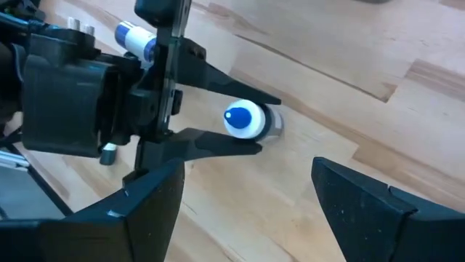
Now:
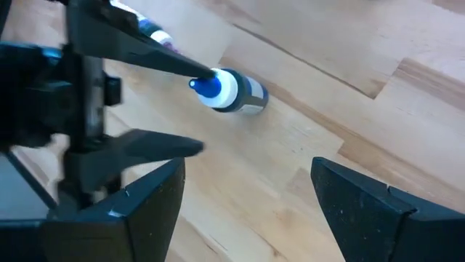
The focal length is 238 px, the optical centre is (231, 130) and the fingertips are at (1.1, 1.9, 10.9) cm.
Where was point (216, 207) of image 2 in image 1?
[233, 216]
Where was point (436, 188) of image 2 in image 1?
[458, 190]
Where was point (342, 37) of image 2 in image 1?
[351, 43]
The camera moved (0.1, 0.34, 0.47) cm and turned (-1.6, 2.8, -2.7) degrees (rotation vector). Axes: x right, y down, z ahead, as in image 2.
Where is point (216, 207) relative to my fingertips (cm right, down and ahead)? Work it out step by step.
In image 1: (233, 216)
Lens distortion: small
Without the rotation = (233, 216) rotated by (1.6, -2.8, 2.7) degrees = (218, 208)
Parallax in x = 218 - 216 = 2 px, too small to triangulate
Estimated depth ≈ 27.5 cm
Right of the camera = (x - centre x) * depth / focal length = (216 - 231) * 27.5 / 238 = -1.7 cm
Down from the camera = (y - centre y) * depth / focal length = (207 - 130) * 27.5 / 238 = 8.9 cm
Offset = (right, down, depth) - fingertips = (-1.7, 8.9, 27.5) - (1.1, 1.9, 10.9) = (-2.8, 7.0, 16.6) cm
Is that point where the fingertips would close? no
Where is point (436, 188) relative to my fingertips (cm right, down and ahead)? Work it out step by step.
In image 1: (458, 190)
Lens distortion: small
Without the rotation = (458, 190) rotated by (1.6, -2.8, 2.7) degrees = (433, 190)
Parallax in x = 433 - 436 = -3 px, too small to triangulate
Estimated depth ≈ 19.8 cm
Right of the camera ≈ 17.3 cm
Down from the camera ≈ 4.8 cm
Offset = (right, down, depth) - fingertips = (17.3, 4.8, 19.8) - (1.1, 1.9, 10.9) = (16.2, 2.9, 8.9) cm
Is that point where the fingertips would close? no
